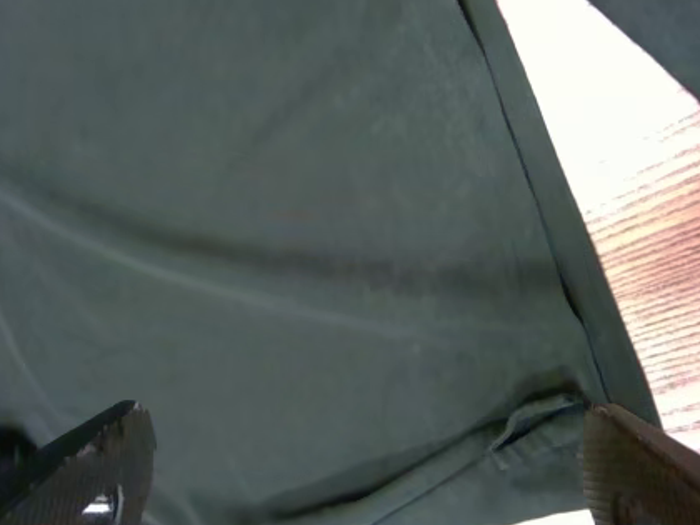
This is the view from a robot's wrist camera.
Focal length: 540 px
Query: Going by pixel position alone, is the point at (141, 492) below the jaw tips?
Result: yes
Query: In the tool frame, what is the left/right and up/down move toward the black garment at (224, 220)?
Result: left by 7.4 cm; down by 3.8 cm
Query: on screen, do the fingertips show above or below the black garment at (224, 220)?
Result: below
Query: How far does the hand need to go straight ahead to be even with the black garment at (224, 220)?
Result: around 18.5 cm
